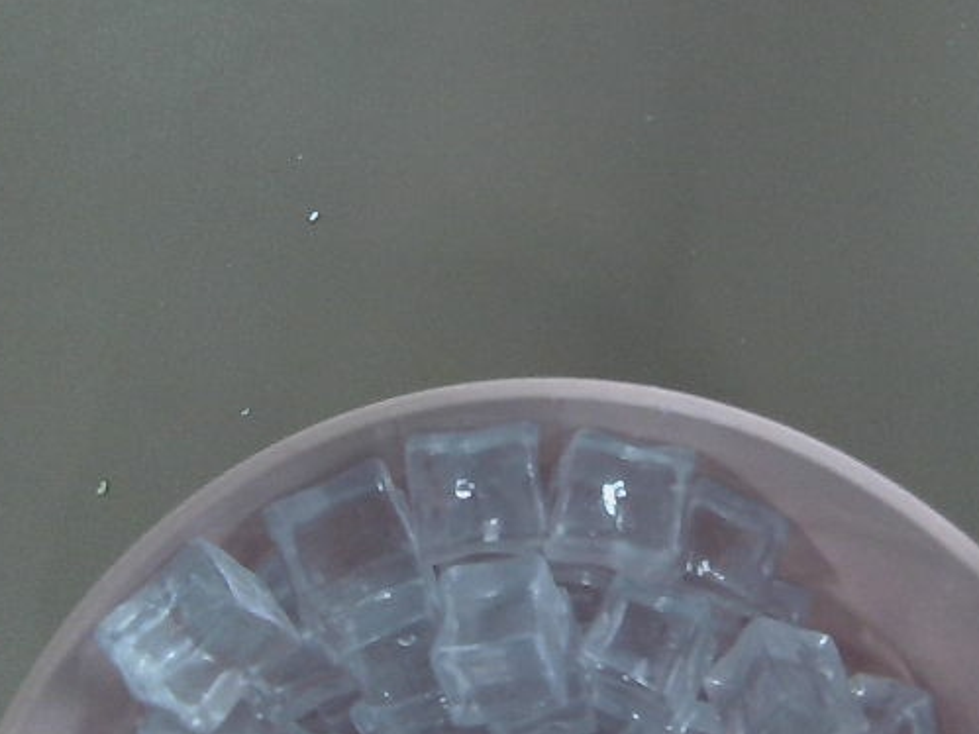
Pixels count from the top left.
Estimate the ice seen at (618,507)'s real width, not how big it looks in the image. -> 2.4 cm
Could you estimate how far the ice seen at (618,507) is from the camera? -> 16.9 cm
